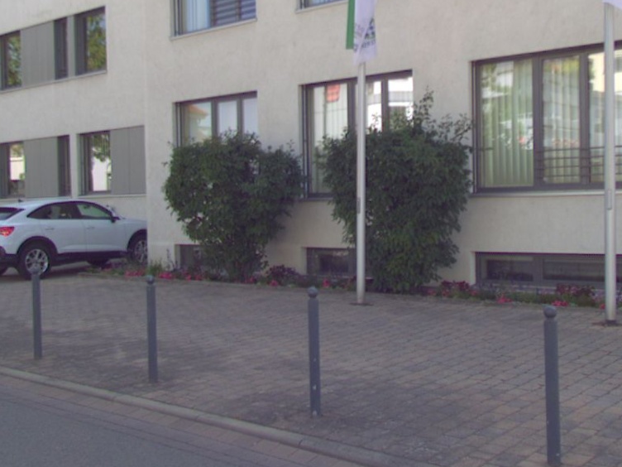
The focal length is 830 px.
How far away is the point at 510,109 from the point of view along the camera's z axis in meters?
12.4

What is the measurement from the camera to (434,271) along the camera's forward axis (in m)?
12.1

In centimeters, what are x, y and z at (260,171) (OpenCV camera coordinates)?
(-85, -101, 1382)

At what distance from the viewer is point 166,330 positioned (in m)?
9.80

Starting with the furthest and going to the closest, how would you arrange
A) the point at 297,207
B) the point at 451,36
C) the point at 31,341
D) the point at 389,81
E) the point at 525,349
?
the point at 297,207
the point at 389,81
the point at 451,36
the point at 31,341
the point at 525,349

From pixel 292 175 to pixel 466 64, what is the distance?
373 centimetres

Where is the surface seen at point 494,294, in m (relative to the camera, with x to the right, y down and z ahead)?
(2.47, 0.79, 11.14)

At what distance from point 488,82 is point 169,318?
5.95 meters

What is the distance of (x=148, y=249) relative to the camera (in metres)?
17.2

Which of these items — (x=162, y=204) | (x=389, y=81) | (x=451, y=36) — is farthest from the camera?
(x=162, y=204)

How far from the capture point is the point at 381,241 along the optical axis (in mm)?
11543

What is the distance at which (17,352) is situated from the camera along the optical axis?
8.65 meters

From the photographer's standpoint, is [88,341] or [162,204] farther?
[162,204]

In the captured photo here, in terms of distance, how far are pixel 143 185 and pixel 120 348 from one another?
12.9 metres

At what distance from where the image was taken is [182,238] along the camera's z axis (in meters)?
16.5

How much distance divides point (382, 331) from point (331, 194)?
544 cm

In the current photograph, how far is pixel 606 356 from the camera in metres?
7.54

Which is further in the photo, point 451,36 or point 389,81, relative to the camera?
point 389,81

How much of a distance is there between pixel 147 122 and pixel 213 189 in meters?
4.35

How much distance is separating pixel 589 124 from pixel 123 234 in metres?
10.3

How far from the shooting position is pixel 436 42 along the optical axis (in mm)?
12631

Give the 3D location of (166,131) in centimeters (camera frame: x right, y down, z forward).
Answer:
(-292, -202, 1670)

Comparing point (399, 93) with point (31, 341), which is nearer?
point (31, 341)
